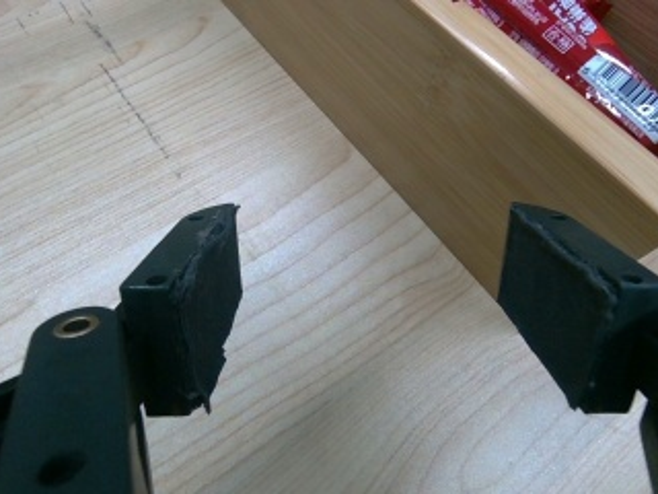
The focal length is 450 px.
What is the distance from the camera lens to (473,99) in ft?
0.386

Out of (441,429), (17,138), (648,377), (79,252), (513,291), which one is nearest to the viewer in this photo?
(648,377)

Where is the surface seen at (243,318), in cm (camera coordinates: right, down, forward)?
(-2.9, 2.4, 15.2)

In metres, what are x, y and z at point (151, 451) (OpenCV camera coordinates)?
(-0.052, 0.060, 0.132)

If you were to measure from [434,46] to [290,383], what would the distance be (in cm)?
10.8

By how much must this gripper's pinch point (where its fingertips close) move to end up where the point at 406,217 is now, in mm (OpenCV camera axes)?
(17, -14, 61)

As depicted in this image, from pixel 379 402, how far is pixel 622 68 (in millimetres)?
131

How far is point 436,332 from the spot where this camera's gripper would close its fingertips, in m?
0.055

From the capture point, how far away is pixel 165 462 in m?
0.131

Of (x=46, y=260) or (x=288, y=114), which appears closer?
(x=46, y=260)

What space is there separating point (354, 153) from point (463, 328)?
0.270 ft

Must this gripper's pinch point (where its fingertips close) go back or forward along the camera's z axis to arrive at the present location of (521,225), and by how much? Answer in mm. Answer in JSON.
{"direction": "back", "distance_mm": 20}

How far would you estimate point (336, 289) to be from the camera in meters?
0.158

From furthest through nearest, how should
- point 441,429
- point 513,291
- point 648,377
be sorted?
1. point 441,429
2. point 513,291
3. point 648,377

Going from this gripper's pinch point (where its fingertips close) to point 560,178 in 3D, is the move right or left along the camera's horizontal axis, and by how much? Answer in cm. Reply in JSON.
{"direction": "right", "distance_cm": 4.3}

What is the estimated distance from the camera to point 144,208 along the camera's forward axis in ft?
0.553

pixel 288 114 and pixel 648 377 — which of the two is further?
pixel 288 114

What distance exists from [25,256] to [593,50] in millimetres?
202

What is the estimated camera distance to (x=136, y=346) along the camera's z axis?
0.074 meters

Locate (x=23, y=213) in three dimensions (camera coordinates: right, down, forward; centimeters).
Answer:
(-11.2, -1.2, 16.6)

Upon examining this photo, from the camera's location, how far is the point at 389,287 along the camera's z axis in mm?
159

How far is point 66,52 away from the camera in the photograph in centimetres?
20.3

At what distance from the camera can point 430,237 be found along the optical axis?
0.169 m

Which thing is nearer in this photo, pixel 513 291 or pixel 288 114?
pixel 513 291

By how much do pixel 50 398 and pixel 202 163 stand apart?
0.134 metres

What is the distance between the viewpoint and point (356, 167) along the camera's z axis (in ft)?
0.597
